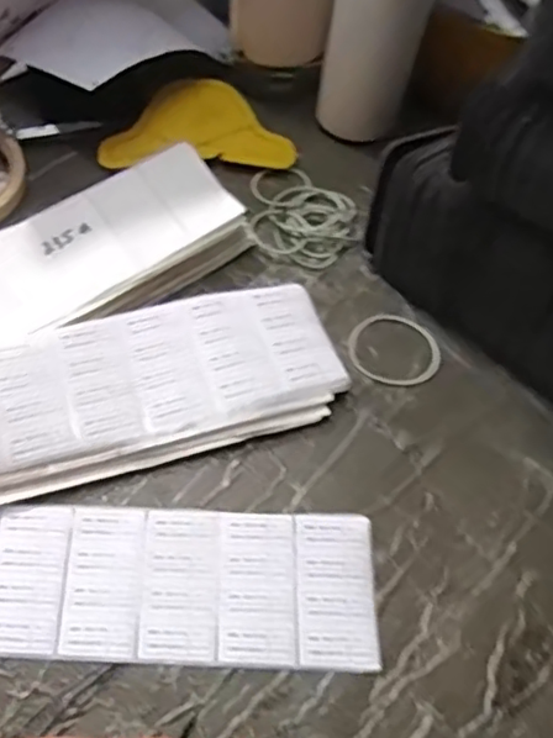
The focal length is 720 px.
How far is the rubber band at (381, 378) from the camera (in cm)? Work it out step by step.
Edges: (347, 350), (440, 350)
Real size ≈ 6.1 cm
Apparent size = 440 - 347 = 93 px
Depth = focal length · real size / apparent size = 720 · 6.1 / 93 = 47.2 cm
